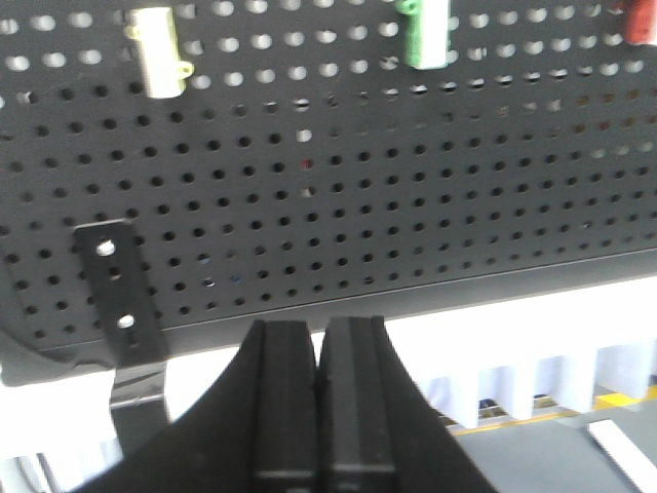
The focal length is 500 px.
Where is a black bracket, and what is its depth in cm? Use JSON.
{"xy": [106, 245], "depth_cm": 26.4}
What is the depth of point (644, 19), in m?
0.264
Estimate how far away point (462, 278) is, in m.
0.319
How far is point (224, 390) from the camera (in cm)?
8.2
